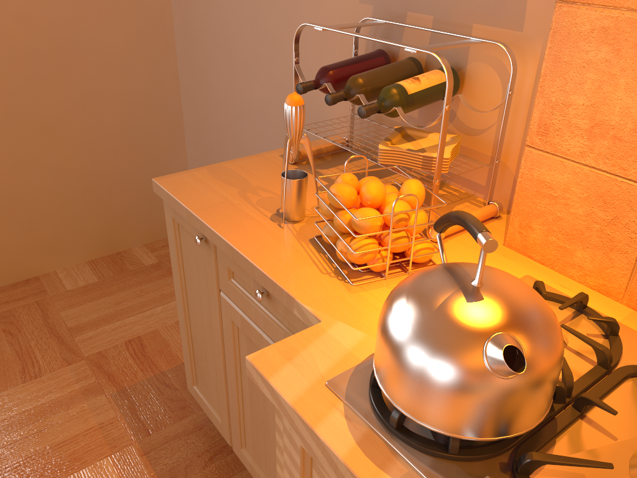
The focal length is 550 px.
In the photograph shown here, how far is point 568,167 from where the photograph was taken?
1001 mm

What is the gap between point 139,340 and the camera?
2208mm

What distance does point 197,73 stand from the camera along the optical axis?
2.45 m

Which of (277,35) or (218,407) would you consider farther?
(277,35)

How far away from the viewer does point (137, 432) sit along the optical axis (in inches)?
71.3

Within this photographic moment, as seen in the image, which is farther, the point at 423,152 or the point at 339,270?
the point at 423,152

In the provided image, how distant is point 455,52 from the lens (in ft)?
4.30

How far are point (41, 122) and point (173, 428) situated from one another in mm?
1409

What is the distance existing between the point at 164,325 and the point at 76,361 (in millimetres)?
361

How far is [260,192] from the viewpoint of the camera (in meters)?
1.37

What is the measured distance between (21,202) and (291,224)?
172 cm

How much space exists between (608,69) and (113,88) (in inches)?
83.5

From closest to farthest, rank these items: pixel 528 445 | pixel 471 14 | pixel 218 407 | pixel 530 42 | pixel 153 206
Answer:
pixel 528 445
pixel 530 42
pixel 471 14
pixel 218 407
pixel 153 206

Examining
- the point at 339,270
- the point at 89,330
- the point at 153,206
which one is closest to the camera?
the point at 339,270

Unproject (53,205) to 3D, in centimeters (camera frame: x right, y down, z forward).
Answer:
(-120, -15, 251)

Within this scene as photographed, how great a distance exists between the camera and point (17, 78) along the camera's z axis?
2.21 meters

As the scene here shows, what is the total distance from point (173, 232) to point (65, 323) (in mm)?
1110

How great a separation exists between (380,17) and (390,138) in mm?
418

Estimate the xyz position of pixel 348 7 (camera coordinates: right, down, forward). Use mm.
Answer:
(85, -654, 1557)

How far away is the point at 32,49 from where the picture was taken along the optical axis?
220 cm

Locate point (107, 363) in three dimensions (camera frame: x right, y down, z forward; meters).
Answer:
(-0.80, 0.47, 2.09)

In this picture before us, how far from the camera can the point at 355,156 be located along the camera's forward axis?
44.4 inches

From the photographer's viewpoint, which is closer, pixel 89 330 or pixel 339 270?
pixel 339 270
